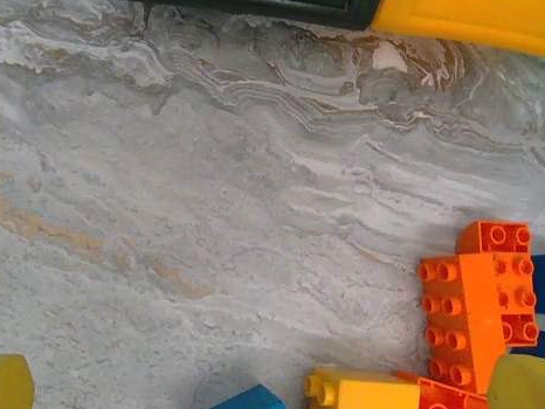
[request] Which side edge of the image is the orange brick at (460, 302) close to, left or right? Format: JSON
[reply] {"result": "right"}
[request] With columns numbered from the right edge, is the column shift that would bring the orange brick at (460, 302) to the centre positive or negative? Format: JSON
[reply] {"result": "positive"}
